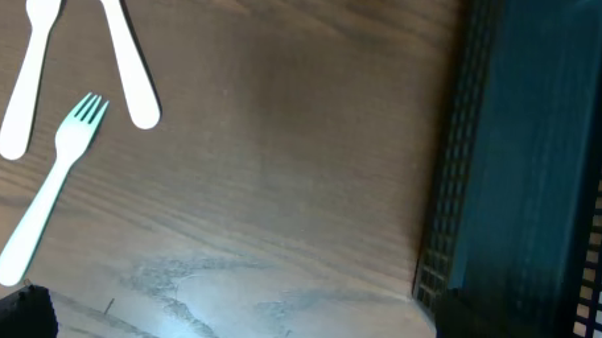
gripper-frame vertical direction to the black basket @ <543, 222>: Down.
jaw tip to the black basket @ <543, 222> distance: 12.0 in.
